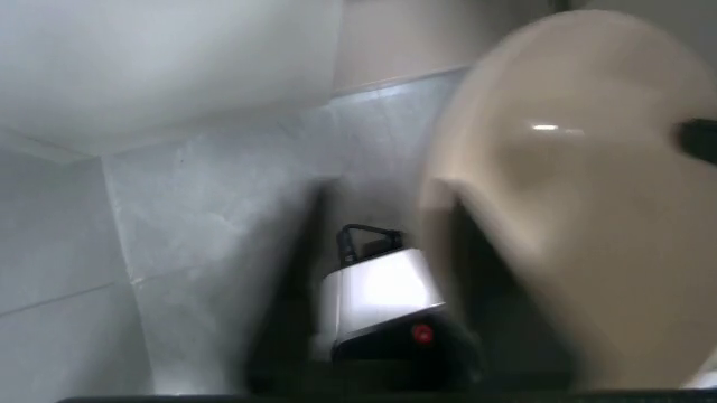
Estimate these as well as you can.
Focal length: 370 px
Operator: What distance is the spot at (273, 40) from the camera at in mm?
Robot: 377mm
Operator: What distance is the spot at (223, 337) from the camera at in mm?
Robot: 688mm
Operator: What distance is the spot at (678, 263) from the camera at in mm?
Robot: 132mm
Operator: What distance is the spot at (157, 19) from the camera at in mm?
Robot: 293mm
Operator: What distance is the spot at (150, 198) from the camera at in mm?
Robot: 673mm
